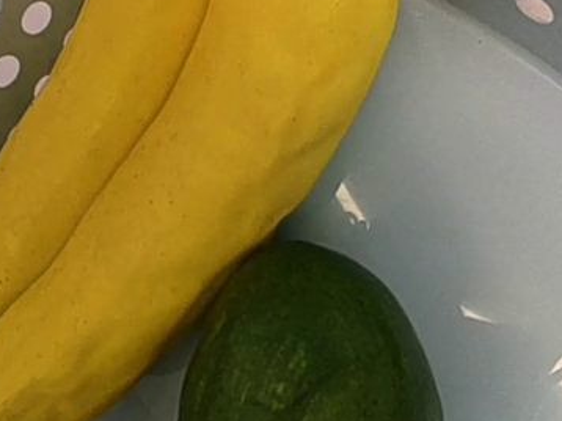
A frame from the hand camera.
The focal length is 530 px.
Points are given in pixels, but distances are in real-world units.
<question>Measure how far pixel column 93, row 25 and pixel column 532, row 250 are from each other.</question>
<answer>That's roughly 0.108 metres.</answer>
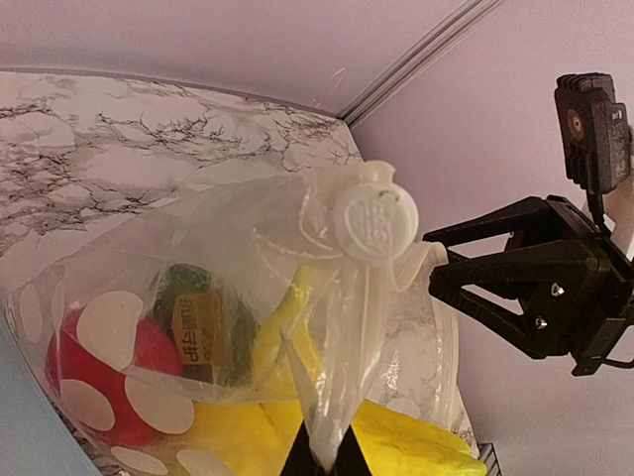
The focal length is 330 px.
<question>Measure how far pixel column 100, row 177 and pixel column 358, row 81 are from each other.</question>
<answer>That's roughly 0.487 metres.</answer>
